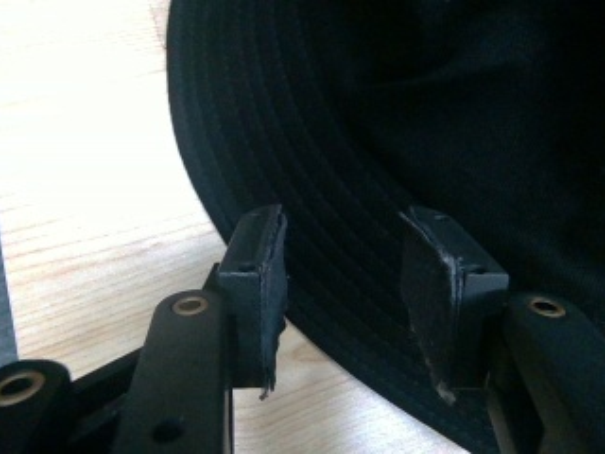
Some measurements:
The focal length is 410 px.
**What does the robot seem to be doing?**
It seems to be reaching to grasp the edge of a dark hat lying on a wooden surface.

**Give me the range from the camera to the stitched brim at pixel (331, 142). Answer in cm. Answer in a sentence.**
The stitched brim at pixel (331, 142) is at a depth of 14.7 cm.

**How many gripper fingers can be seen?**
Two gripper fingers can be seen.

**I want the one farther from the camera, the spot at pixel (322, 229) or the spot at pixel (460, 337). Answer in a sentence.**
Of the spot at pixel (322, 229) and the spot at pixel (460, 337), the one farther from the camera is the spot at pixel (322, 229).

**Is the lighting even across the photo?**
No, the left side is very bright and washed out, while the upper right is dark with little detail.

